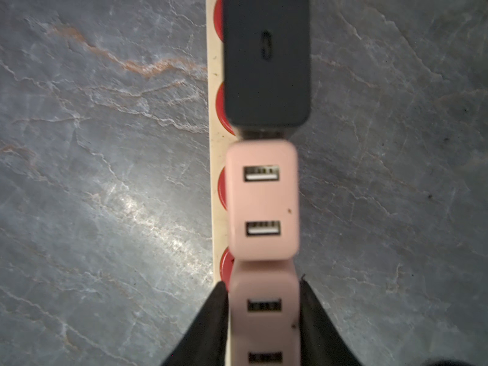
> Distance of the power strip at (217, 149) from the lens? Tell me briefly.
That's 5.0 inches.
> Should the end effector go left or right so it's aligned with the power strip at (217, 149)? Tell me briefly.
Left.
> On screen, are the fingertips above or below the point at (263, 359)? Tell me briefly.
The fingertips appear above the point at (263, 359) in the image.
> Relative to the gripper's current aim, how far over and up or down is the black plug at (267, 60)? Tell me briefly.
Adjust 0.1 inches right and 3.6 inches up.
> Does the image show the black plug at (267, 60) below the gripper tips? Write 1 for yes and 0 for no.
0.
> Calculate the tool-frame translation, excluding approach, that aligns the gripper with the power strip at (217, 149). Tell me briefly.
Go 1.1 inches left and 1.8 inches up.
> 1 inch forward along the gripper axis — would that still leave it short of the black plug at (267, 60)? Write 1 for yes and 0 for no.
0
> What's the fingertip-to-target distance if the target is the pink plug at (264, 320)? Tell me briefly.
My estimate: 0.8 inches.
